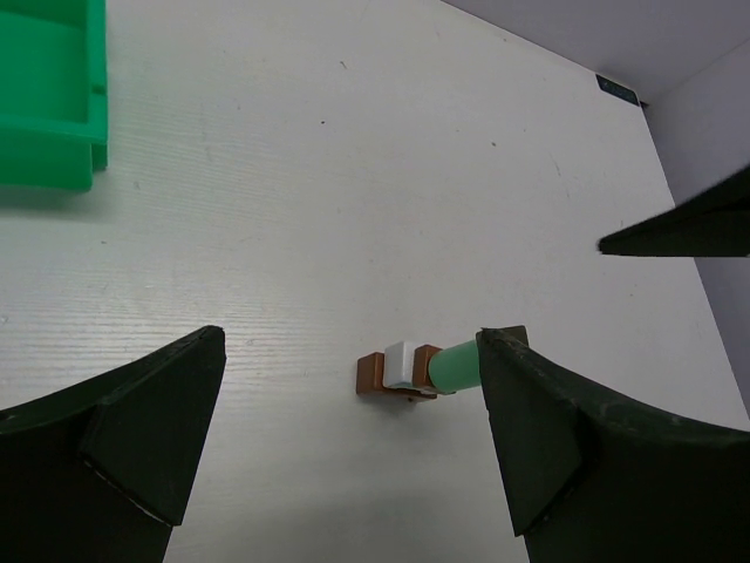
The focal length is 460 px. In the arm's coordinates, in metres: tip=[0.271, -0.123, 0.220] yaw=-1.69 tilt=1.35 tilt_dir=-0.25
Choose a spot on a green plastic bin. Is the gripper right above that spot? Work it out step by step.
Green plastic bin: at (53, 46)
Spot straight below the gripper: (210, 419)
Error right in the image ≈ -0.157 m
Error up in the image ≈ 0.262 m
Image right, in the arm's axes = (cos(yaw), sin(yaw)) = (cos(-1.69), sin(-1.69)) = (-0.119, -0.993)
Image up, in the arm's axes = (-sin(yaw), cos(yaw)) = (0.993, -0.119)
Move = error right * image right + error up * image up = -0.157 * (-0.119, -0.993) + 0.262 * (0.993, -0.119) = (0.279, 0.125) m
Goal = tip + move = (0.271, -0.123) + (0.279, 0.125) = (0.550, 0.002) m
Length of the move = sqrt(0.279^2 + 0.125^2) = 0.306 m
Lined up (within 0.02 m)? 0.306 >= 0.02, so no
